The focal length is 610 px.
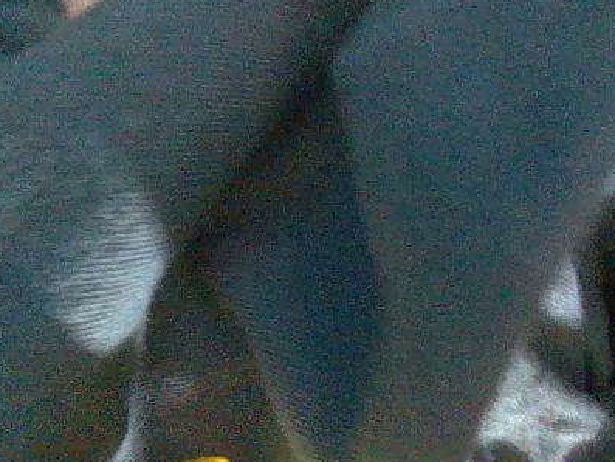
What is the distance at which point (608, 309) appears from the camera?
0.122 m

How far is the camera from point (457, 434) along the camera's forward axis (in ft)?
0.249

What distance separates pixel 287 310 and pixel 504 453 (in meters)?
0.044

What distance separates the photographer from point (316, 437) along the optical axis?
80mm

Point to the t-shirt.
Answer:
[465,135]

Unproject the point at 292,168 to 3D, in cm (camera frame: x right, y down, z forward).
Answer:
(-0.2, -0.9, 9.2)

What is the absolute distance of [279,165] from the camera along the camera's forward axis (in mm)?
92

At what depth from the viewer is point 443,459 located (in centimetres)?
7.7

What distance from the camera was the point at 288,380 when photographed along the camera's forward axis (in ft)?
0.269

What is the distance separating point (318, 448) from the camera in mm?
80

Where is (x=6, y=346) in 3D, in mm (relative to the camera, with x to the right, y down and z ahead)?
(-36, 14, 74)

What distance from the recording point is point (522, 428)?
3.76 inches
